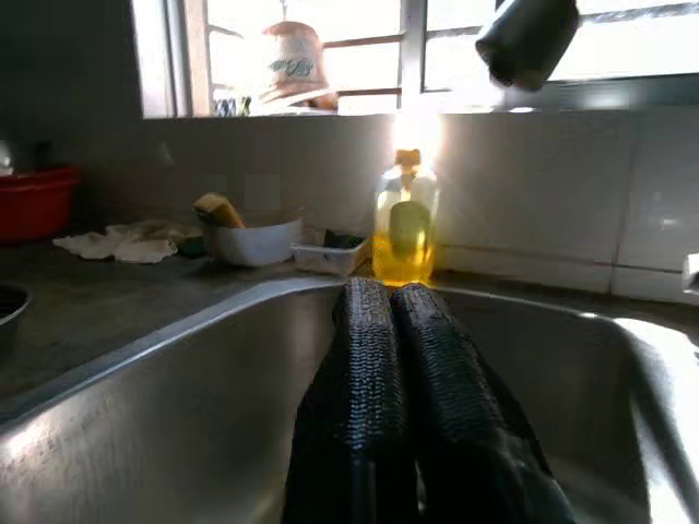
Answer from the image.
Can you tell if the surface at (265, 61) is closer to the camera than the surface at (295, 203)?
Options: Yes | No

No

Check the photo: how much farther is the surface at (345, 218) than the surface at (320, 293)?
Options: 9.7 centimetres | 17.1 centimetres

9.7 centimetres

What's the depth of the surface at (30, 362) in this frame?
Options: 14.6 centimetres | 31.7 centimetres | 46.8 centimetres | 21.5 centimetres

31.7 centimetres

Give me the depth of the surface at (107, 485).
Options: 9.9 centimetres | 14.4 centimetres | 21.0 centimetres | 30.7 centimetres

30.7 centimetres

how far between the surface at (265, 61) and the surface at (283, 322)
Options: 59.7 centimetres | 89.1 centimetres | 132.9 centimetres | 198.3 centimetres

59.7 centimetres

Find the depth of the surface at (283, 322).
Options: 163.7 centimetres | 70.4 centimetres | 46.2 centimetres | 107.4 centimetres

46.2 centimetres

